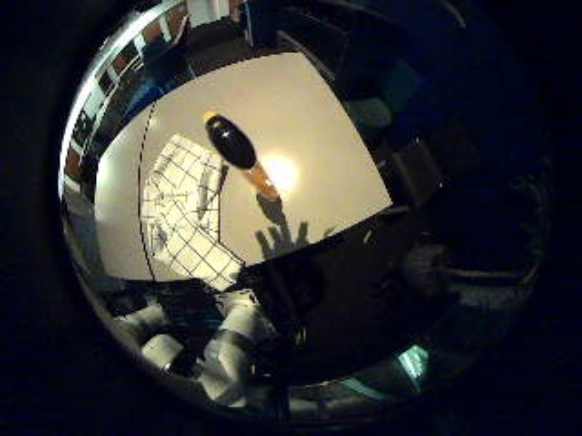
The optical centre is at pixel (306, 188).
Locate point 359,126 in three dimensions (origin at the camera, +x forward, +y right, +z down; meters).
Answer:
(1.010, 0.395, -0.460)

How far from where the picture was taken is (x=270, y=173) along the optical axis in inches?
14.08

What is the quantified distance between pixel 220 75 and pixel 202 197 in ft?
1.892

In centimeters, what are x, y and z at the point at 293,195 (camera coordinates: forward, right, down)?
(35.1, -4.2, 3.0)

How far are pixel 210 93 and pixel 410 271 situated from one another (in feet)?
6.765

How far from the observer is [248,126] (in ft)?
1.272

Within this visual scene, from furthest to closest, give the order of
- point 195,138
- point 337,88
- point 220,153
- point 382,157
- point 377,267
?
point 382,157
point 377,267
point 337,88
point 195,138
point 220,153

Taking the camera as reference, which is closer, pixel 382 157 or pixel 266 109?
pixel 266 109

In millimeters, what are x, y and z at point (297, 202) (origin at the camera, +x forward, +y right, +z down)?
(348, -32, 49)

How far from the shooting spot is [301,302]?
0.999 metres

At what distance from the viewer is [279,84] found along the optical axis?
45.3cm

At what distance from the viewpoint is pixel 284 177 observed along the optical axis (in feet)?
1.184

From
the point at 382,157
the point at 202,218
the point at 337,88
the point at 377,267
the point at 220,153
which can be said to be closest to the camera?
the point at 220,153

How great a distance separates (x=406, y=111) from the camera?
917mm

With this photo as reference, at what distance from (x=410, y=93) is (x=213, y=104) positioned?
1335 millimetres

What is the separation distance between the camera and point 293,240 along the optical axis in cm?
32.2

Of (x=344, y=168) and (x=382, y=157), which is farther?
(x=382, y=157)

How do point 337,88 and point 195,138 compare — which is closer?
point 195,138

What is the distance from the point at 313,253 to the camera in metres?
1.158

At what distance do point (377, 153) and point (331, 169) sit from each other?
1.295 m

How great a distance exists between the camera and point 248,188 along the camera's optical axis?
340mm

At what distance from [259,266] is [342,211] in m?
0.683

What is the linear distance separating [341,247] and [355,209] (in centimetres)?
102.5
